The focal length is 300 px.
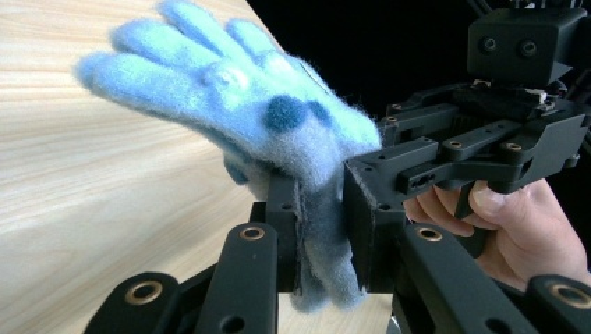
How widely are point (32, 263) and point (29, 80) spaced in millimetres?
133

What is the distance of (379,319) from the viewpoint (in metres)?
0.332

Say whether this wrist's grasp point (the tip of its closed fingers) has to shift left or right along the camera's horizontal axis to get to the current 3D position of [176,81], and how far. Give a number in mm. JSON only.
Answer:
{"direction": "left", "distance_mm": 45}

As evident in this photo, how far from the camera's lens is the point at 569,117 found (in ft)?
0.448

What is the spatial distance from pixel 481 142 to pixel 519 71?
0.055 meters

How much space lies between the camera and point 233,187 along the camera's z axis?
289mm

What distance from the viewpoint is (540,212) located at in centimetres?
17.5

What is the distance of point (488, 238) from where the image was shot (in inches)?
8.00

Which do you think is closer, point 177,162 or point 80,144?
point 80,144

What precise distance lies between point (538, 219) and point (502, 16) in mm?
116

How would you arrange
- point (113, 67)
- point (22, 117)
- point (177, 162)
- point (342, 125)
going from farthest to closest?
point (177, 162)
point (22, 117)
point (342, 125)
point (113, 67)

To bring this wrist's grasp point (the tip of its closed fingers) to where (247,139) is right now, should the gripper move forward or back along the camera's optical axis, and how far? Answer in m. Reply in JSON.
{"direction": "back", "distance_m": 0.020}

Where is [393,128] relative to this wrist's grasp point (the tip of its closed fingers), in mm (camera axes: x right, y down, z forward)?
(41, -26, 45)

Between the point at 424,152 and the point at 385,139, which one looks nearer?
the point at 424,152

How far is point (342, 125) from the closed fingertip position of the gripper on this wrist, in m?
0.023

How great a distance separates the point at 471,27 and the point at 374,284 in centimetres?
16.6

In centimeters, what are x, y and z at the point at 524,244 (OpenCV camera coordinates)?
(14.1, 4.8, 18.2)

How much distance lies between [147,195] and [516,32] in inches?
9.85

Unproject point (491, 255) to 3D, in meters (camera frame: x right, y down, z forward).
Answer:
(0.136, 0.061, 0.206)

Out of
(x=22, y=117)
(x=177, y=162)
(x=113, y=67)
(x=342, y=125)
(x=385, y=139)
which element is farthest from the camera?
(x=177, y=162)

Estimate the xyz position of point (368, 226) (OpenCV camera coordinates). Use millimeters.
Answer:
(18, 15, 74)

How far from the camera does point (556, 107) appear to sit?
14.4cm

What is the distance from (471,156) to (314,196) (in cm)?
8.2

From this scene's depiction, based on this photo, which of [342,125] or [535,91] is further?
[535,91]

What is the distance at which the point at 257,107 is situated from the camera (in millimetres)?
95

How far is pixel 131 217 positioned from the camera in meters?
0.208

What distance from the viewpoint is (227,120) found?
9.0cm
